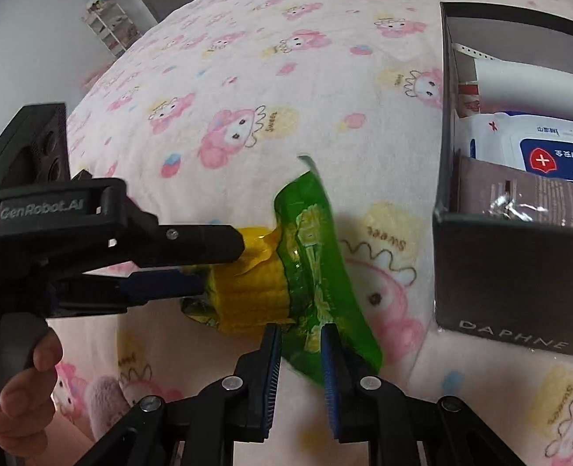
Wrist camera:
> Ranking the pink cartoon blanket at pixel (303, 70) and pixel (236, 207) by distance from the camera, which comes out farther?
the pink cartoon blanket at pixel (303, 70)
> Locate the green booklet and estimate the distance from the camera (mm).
not found
